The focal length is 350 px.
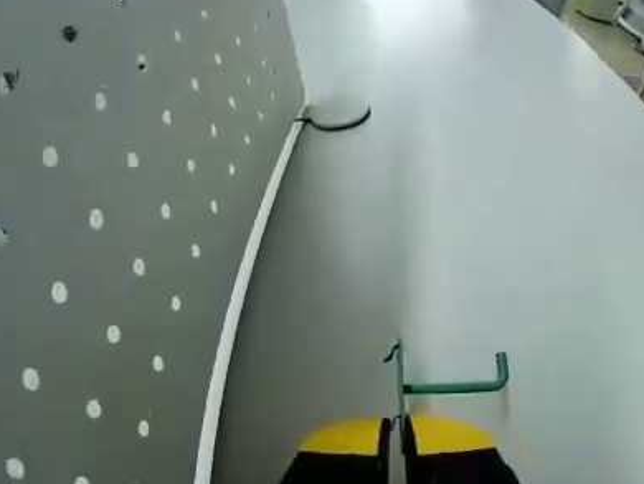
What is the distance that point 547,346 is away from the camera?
13.3cm

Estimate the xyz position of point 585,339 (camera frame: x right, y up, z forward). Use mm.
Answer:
(124, -47, 128)

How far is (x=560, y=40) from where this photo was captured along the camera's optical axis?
0.345m

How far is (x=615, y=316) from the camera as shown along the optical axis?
129 millimetres

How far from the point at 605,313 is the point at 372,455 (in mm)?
144

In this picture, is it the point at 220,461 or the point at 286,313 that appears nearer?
the point at 220,461

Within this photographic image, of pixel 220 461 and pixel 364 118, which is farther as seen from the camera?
pixel 364 118

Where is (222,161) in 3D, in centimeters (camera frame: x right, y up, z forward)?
(-5.2, 4.1, 17.0)

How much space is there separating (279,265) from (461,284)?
100 mm

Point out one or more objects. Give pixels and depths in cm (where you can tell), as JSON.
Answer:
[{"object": "small green hook", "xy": [445, 387], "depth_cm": 13.6}, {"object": "pegboard", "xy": [40, 213]}, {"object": "white table", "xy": [552, 180], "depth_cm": 19.3}, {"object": "black cable", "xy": [337, 128]}]

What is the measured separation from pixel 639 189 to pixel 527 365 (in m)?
0.170

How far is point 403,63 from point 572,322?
12.00 inches

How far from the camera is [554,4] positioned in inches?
21.86

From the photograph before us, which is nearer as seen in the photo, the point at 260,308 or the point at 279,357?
the point at 279,357

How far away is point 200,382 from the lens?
14.5cm

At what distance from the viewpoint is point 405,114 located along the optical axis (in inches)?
10.45

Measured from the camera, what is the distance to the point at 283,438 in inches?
5.46

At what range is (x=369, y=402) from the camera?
0.141 m
